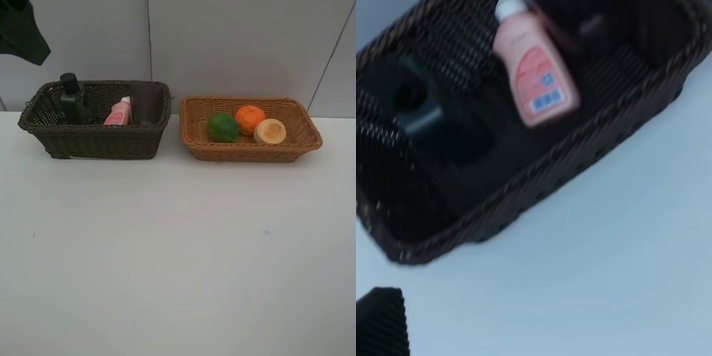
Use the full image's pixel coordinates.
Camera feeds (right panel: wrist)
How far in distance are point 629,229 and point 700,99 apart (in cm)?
12.7

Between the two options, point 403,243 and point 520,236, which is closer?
point 403,243

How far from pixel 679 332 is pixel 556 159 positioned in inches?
6.73

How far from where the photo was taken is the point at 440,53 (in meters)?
0.470

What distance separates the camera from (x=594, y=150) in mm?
421

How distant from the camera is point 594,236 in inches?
17.61

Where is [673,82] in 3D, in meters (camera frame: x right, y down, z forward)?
(0.098, -0.067, 0.366)

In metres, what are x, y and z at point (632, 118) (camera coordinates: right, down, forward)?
(0.078, -0.047, 0.413)

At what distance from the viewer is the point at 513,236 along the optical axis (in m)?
0.471

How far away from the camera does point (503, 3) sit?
44.8 cm

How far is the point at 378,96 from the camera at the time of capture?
0.383 metres

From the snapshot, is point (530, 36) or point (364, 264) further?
point (364, 264)

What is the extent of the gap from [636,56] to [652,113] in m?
0.061

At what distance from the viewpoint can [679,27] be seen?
381mm

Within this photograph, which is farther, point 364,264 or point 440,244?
point 364,264

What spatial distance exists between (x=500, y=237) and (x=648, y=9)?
23.1 centimetres

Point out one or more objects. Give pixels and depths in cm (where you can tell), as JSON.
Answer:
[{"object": "dark basket", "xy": [564, 171]}, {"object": "pink bottle", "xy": [534, 71], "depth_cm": 43.7}]

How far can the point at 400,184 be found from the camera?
1.522 ft
